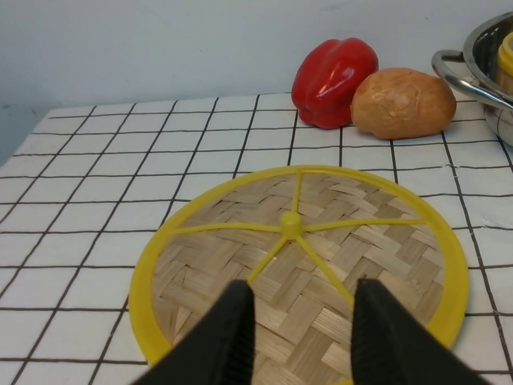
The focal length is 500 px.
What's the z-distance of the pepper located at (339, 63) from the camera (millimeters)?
It's about 455mm away.
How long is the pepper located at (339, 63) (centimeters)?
That's around 9.0cm.
